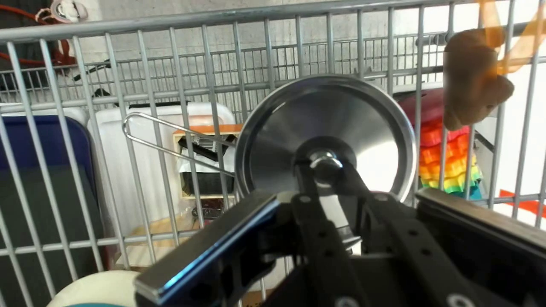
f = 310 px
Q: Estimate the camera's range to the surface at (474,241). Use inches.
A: 4.2in.
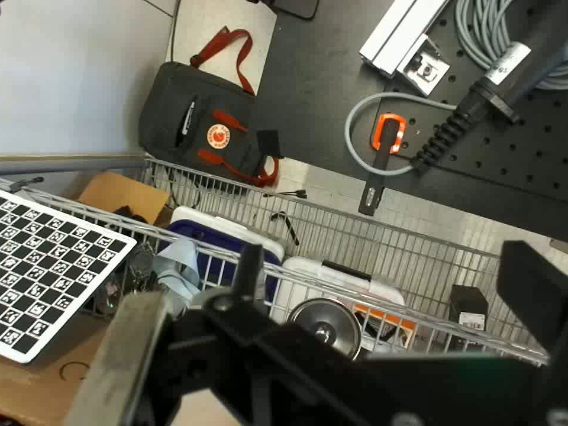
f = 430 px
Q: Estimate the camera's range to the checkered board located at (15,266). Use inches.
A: 22.7in.
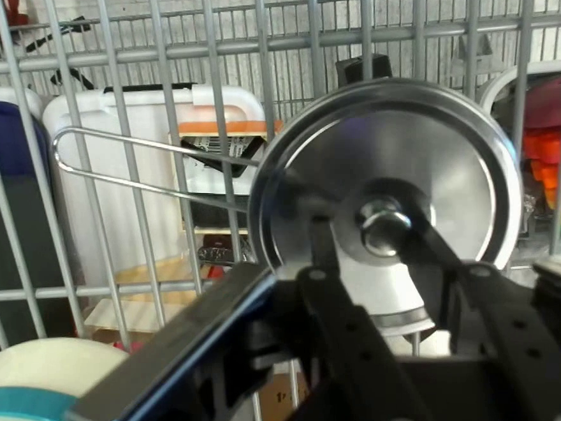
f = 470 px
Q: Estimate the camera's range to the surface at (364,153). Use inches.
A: 6.9in.
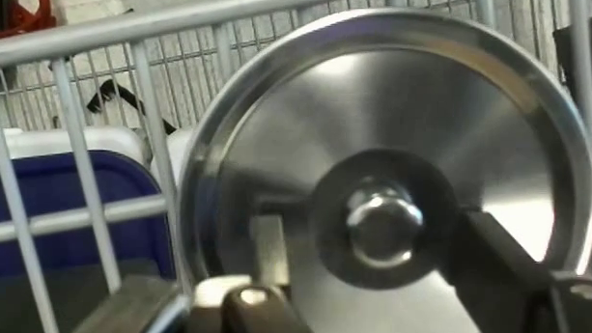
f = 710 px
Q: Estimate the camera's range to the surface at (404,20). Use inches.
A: 6.5in.
